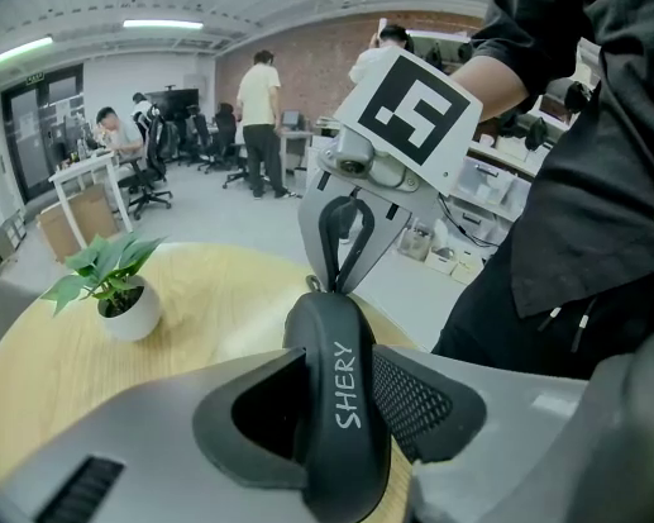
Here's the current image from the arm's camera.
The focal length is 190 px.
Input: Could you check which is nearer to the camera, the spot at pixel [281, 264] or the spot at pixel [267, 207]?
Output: the spot at pixel [281, 264]
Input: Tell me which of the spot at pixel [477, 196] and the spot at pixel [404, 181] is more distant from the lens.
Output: the spot at pixel [477, 196]
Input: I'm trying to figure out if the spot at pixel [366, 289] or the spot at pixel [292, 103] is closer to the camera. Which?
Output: the spot at pixel [366, 289]
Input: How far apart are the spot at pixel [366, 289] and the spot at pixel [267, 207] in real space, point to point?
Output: roughly 149 centimetres
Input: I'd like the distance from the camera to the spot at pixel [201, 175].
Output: roughly 284 centimetres
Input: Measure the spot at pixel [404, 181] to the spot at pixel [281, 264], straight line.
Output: roughly 18 centimetres
